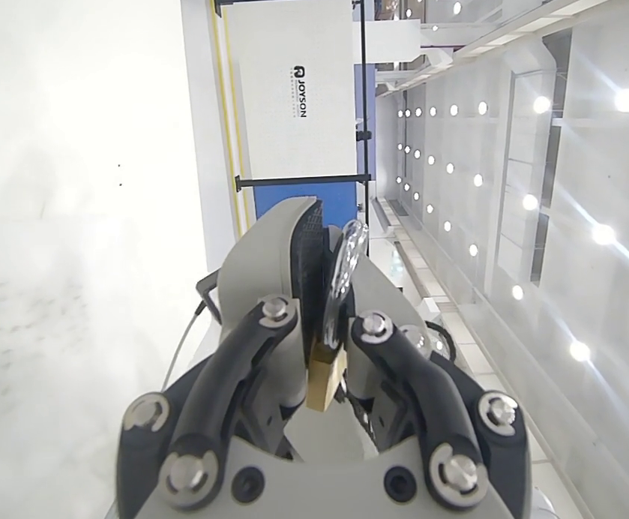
Operator: Estimate the real-world distance between the spot at column 456, row 179 and the spot at column 484, row 343.
Robot: Approximately 3.89 metres.
Operator: Along the optical axis, what's the offset from the spot at column 269, row 114 to the spot at column 546, row 238?
Robot: Approximately 2.95 metres.
Operator: How far off is the spot at column 585, row 513 from whoever took this picture?
Robot: Approximately 5.61 metres.
Operator: Find the real distance, not the image one, between the spot at column 512, row 273 and the spot at column 585, row 513.
Robot: Approximately 4.23 metres.
